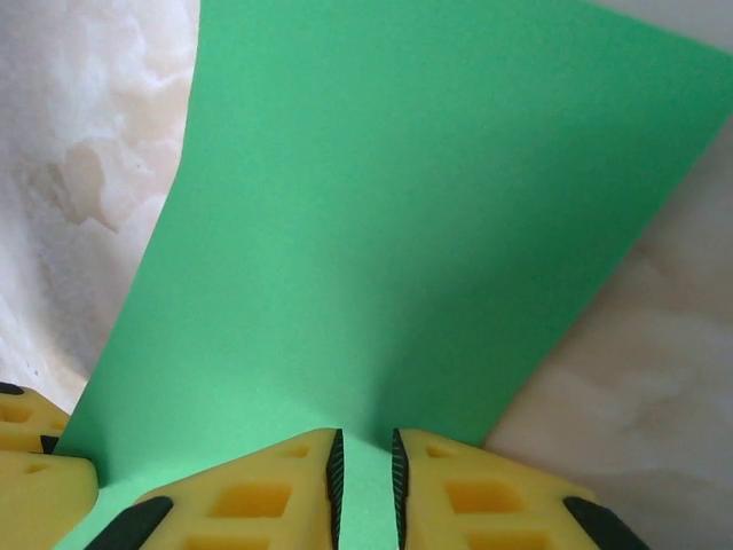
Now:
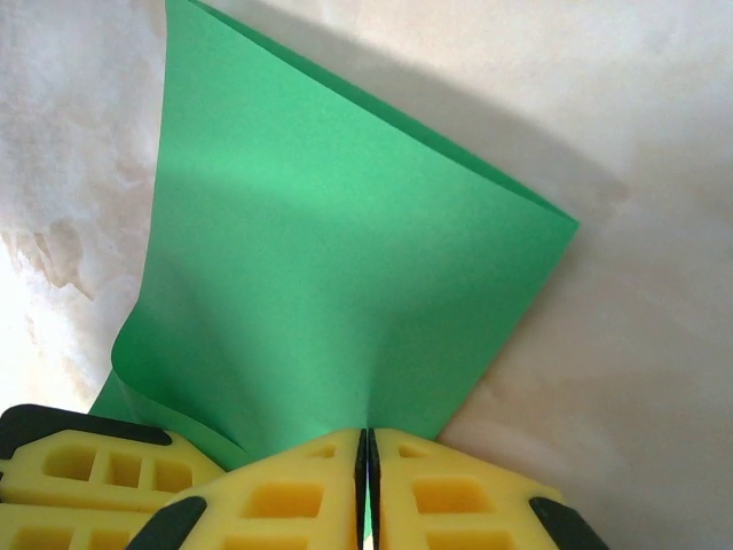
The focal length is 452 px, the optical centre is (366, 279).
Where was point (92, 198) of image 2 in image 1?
[114, 109]
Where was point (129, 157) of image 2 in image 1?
[161, 48]
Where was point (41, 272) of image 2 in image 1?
[57, 209]
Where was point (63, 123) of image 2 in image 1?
[77, 22]
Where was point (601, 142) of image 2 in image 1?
out of view
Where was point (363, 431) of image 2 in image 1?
on the gripper
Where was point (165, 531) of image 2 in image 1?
on the gripper
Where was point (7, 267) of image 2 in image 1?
[18, 210]
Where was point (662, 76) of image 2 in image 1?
out of view
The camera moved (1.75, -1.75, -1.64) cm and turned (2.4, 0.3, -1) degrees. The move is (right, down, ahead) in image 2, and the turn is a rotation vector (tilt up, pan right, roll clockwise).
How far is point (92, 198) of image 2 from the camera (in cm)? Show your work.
Match in image 1: (114, 109)
Lens distortion: small
Without the rotation = (114, 109) rotated by (-2.4, -0.3, 1) degrees = (117, 126)
Shift in y = 126 - 198 = -72 px
Pixels from centre = 126 - 279 = -153 px
Depth = (focal length * move down - pixels from centre * move ahead) / shift = (452 * (-1.75) - (-153) * (-1.64)) / (-72) = (-791 - 250.92) / (-72) = -1041.92 / (-72) = 14.5 cm
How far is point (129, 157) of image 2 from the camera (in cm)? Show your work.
Match in image 1: (161, 48)
Lens distortion: small
Without the rotation = (161, 48) rotated by (-2.4, -0.3, 1) degrees = (166, 67)
Shift in y = 67 - 157 = -90 px
Pixels from centre = 67 - 279 = -212 px
Depth = (focal length * move down - pixels from centre * move ahead) / shift = (452 * (-1.75) - (-212) * (-1.64)) / (-90) = (-791 - 347.68) / (-90) = -1138.68 / (-90) = 12.7 cm
